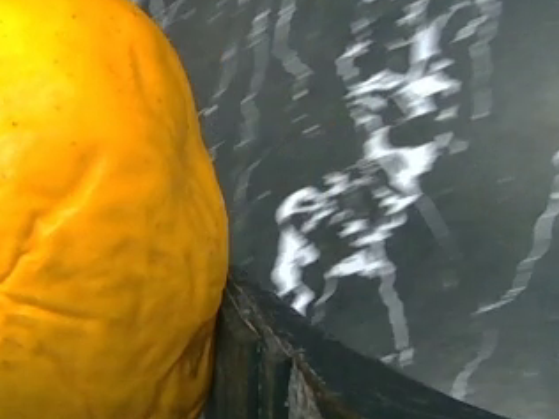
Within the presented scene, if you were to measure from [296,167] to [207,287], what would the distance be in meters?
0.261

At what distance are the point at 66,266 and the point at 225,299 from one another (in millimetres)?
39

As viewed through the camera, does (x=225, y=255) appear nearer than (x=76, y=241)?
No

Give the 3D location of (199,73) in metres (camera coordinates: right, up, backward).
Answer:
(-0.042, 0.070, -0.397)

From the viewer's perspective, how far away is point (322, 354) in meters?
0.101

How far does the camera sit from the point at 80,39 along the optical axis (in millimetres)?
101

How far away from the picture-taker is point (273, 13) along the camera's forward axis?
15.06 inches

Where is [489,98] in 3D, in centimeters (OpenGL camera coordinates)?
(8.4, 4.7, -34.6)

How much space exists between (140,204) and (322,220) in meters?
0.272

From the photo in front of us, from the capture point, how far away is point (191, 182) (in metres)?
0.112

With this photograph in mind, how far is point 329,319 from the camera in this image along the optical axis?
1.211 feet

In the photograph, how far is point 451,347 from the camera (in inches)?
13.75

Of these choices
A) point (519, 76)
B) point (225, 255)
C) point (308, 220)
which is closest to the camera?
point (225, 255)

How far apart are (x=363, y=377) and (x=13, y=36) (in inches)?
2.43

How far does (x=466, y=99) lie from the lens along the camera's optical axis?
1.146ft

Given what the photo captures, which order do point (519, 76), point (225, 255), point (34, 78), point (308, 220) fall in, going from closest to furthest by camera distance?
point (34, 78), point (225, 255), point (519, 76), point (308, 220)

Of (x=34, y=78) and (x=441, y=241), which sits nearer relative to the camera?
(x=34, y=78)

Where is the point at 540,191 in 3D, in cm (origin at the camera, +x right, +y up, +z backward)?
(10.0, 0.7, -33.8)

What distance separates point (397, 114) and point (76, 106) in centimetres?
27.5

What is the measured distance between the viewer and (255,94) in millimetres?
385

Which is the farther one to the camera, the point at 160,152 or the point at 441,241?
the point at 441,241

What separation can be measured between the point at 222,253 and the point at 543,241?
0.799 ft

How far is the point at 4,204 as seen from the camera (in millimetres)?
94
